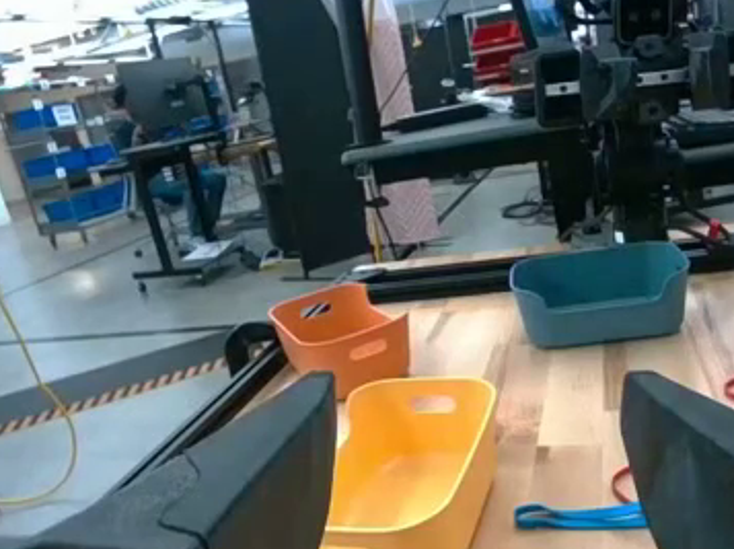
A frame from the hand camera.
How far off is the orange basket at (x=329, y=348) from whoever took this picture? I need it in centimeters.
55.3cm
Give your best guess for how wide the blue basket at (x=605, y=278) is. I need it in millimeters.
140mm
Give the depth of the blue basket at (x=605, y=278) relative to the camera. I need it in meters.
0.655m
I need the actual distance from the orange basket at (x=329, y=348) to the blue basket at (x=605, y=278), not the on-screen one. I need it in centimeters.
28.2cm
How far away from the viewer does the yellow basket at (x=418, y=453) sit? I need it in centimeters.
45.8cm
